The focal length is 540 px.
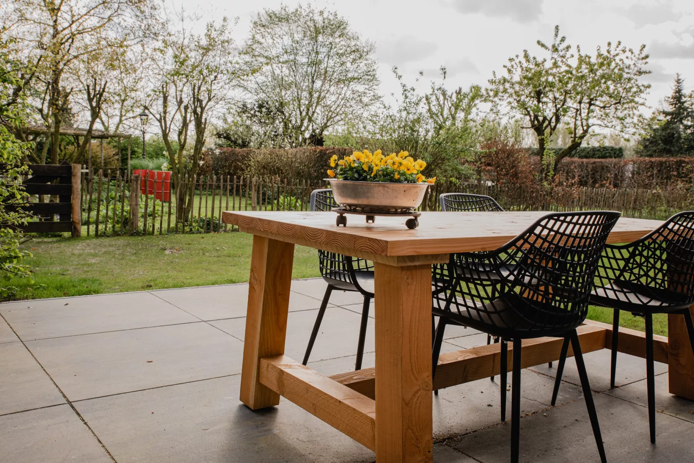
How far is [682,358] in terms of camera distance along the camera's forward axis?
109 inches

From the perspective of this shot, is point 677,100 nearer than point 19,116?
No

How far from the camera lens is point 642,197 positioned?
11.7 m

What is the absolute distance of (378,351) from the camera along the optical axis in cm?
174

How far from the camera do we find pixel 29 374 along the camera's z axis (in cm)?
264

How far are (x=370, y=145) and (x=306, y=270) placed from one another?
15.4 ft

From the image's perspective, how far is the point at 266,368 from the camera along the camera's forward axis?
236 cm

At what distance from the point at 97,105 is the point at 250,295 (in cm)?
1167

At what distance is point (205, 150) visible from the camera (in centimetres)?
1761

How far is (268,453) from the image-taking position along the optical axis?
6.66 ft

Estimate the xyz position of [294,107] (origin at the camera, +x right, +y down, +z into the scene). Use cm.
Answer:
(-185, -439, 1917)

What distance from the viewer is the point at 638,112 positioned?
1544 centimetres

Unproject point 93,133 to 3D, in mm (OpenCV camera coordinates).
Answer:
(-7019, -2711, 14961)

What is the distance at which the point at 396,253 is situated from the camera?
1542 mm

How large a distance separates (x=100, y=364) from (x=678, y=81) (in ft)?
87.9

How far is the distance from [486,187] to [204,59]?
5.89 meters

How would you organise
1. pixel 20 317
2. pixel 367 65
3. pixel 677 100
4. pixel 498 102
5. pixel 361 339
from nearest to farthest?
pixel 361 339
pixel 20 317
pixel 498 102
pixel 367 65
pixel 677 100

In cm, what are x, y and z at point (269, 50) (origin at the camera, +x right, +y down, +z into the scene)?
(-271, -636, 1898)

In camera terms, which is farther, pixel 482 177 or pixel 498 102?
pixel 498 102

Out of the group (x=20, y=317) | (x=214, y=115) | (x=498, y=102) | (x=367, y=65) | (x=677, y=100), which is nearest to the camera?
(x=20, y=317)

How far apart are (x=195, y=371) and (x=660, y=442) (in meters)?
2.17

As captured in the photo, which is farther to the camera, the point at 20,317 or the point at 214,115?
the point at 214,115

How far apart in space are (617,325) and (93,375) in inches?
105
